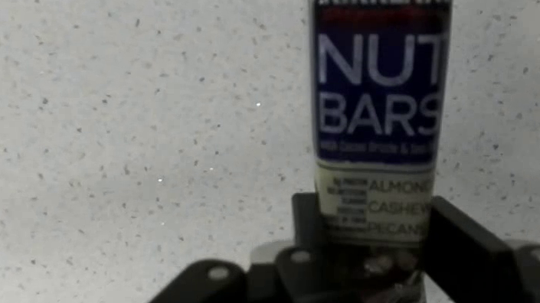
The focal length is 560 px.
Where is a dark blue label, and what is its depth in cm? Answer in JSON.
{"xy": [383, 35], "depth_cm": 12.3}
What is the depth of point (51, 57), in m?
0.273
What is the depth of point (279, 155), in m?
0.278
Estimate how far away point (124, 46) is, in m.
0.267
